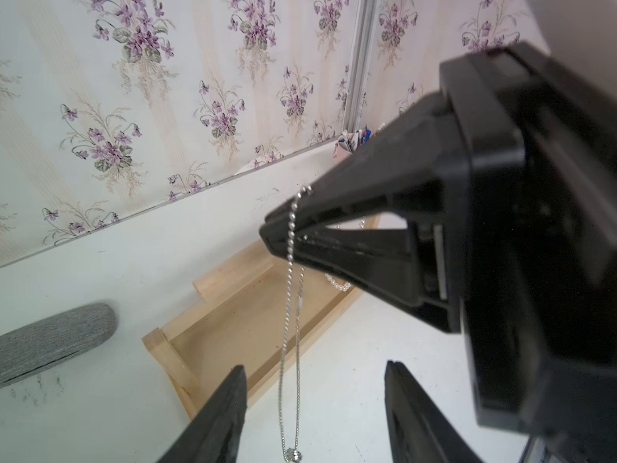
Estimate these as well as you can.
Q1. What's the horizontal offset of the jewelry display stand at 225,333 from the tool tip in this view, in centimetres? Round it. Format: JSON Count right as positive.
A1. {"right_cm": -15}

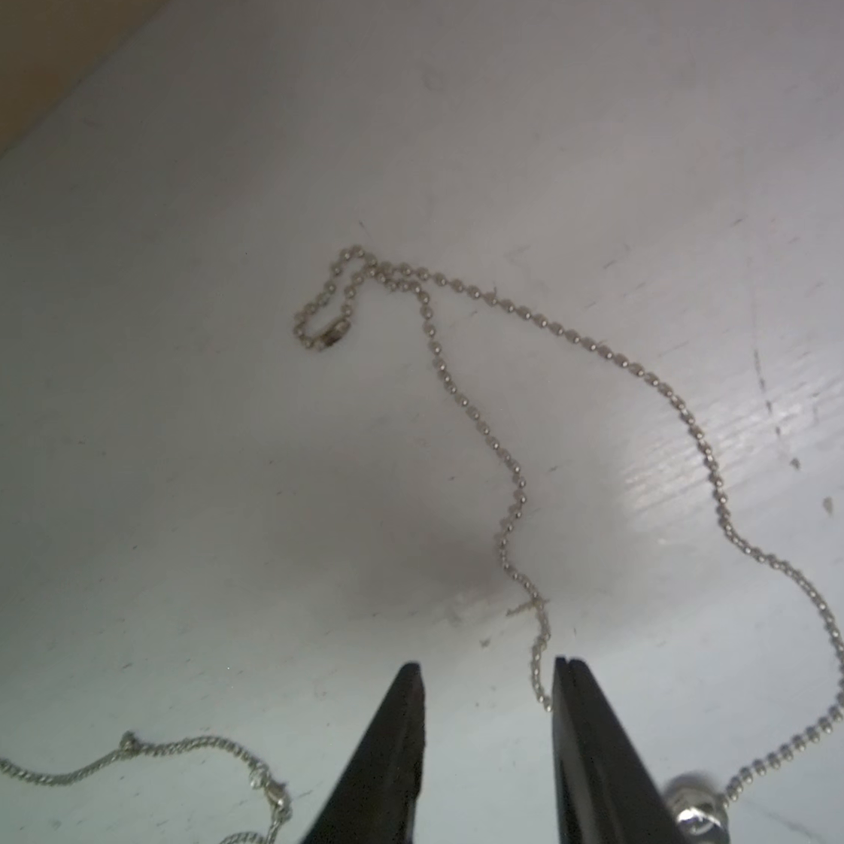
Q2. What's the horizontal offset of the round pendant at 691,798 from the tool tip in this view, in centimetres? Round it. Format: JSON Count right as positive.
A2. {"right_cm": 5}

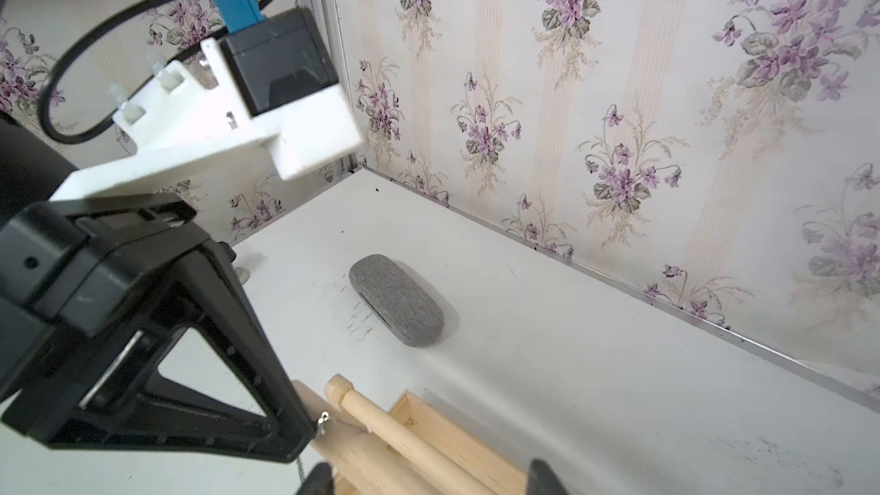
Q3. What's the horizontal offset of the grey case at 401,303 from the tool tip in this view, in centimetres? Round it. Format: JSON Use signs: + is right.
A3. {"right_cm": -3}

